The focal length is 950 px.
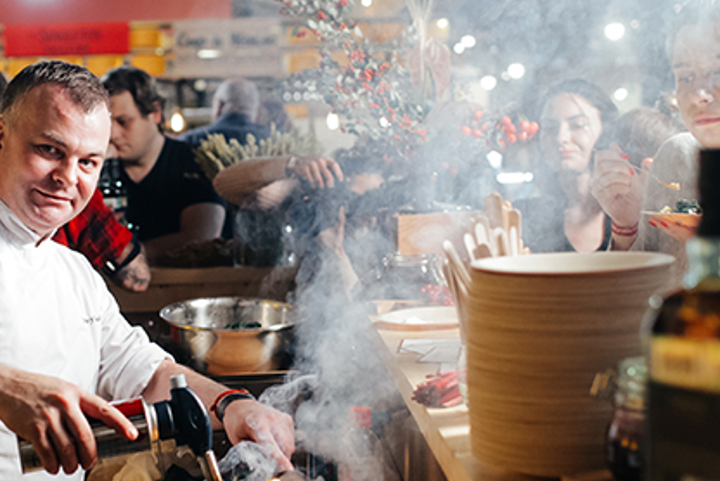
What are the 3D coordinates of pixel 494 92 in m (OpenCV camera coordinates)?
(0.79, -0.88, 5.86)

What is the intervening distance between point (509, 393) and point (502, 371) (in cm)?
3

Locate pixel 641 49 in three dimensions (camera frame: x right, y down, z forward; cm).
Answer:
(217, -148, 774)

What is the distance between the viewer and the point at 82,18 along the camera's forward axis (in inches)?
356

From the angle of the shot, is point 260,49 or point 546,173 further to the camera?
point 260,49

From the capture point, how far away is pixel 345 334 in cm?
264

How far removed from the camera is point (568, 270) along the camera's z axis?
1.00 meters

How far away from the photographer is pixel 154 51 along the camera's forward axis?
8.89m

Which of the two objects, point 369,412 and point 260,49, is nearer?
point 369,412

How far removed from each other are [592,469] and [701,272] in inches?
16.6

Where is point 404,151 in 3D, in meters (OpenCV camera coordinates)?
(0.13, -0.26, 2.87)

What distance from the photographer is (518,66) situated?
8.30 m

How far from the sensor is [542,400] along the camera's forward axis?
3.31 feet

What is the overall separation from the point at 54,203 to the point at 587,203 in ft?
6.67

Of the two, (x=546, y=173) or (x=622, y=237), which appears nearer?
(x=622, y=237)

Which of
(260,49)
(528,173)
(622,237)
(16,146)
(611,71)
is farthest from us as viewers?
(611,71)

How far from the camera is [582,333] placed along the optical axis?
98cm

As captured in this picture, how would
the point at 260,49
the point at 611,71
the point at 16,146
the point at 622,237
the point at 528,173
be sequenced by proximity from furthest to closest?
1. the point at 611,71
2. the point at 260,49
3. the point at 528,173
4. the point at 622,237
5. the point at 16,146

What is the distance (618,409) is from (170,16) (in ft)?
30.0

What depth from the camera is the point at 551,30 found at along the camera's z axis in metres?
8.74

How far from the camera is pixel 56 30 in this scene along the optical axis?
8.86 m

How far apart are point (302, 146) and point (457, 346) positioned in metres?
2.04

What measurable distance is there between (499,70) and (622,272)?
566cm
